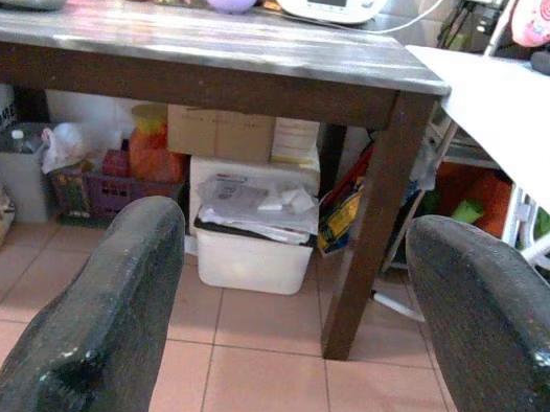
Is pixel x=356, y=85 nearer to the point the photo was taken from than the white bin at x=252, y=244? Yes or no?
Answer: yes
